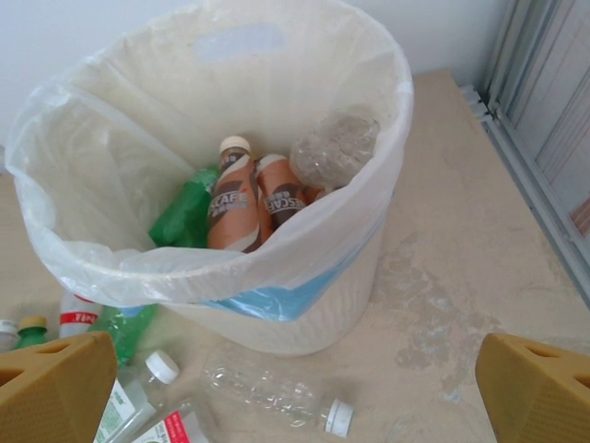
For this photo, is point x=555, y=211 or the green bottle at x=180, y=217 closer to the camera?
the green bottle at x=180, y=217
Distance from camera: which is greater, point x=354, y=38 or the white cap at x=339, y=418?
the white cap at x=339, y=418
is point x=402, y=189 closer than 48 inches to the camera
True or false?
true
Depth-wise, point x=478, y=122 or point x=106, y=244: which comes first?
point x=106, y=244
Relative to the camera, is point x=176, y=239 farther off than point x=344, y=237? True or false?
true
